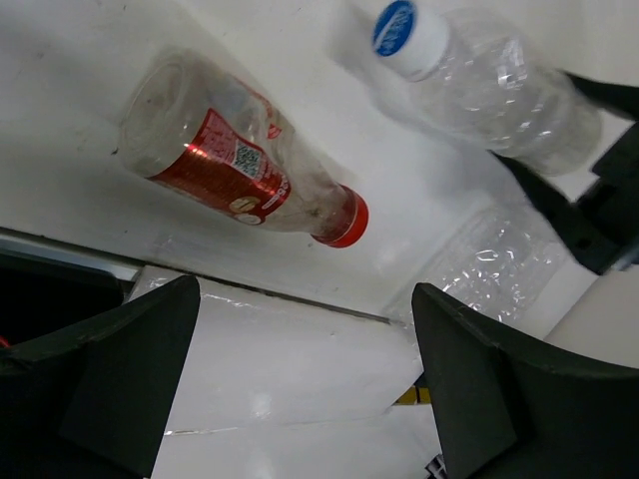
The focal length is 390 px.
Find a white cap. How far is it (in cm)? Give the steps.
Location: (411, 35)
Opposite edges: (379, 17), (440, 59)
Size in the image = √((440 − 379)² + (59 − 17)²) = 74 px
Real size ≈ 3.5 cm
Depth = focal length × real size / size in the image = 390 × 3.5 / 74 = 18.4 cm
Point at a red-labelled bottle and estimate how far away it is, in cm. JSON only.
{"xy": [201, 135], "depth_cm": 16.3}
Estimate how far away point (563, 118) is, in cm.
23.1
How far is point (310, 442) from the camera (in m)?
0.470
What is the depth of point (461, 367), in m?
0.096
